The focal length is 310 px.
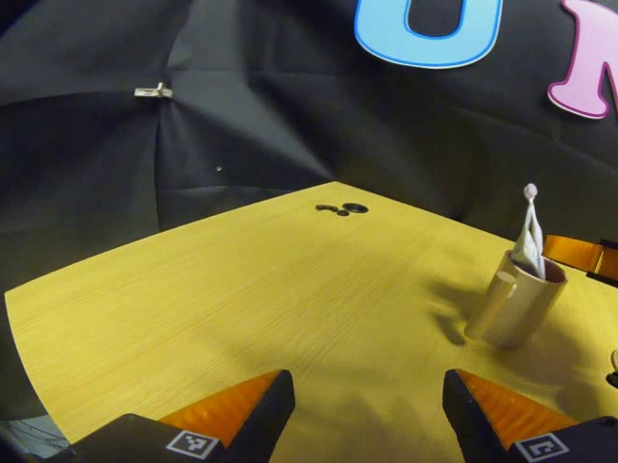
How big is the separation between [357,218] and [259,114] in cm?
40.1

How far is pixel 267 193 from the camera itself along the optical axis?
0.773 metres

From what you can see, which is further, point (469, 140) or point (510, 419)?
point (469, 140)

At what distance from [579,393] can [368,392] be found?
22.5 cm

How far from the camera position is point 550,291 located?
208mm

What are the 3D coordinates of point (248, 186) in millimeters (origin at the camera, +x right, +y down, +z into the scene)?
(-160, -132, 767)

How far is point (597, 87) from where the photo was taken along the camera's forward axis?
270 mm

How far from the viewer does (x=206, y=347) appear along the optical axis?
0.773 ft

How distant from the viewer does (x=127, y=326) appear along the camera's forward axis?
0.240 m

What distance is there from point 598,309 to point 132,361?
0.600m

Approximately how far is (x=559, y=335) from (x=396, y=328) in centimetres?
21.6

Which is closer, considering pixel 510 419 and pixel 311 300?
pixel 510 419

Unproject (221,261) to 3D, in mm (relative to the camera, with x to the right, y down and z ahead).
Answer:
(-110, 41, 361)

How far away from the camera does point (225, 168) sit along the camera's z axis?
74.6cm

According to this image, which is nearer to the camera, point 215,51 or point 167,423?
point 167,423

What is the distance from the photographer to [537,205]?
0.454m

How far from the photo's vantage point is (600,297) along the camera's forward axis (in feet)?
1.034
